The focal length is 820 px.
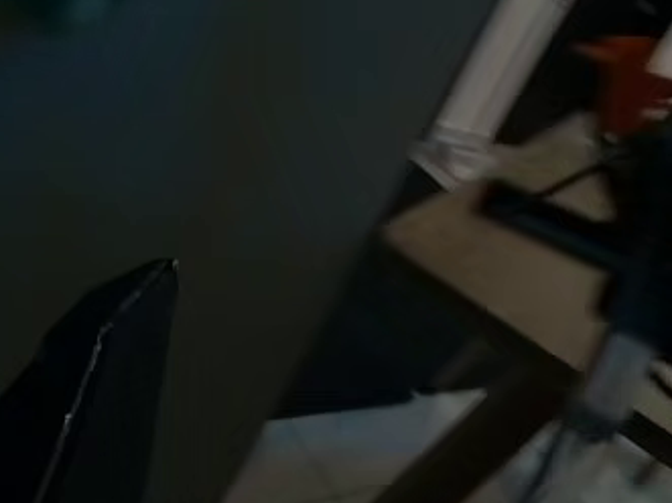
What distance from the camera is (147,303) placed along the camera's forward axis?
96mm

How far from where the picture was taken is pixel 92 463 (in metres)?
0.078

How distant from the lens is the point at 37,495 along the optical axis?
2.71 inches

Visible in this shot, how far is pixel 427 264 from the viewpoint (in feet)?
1.524

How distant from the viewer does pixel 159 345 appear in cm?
10.2

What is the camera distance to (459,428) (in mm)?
557
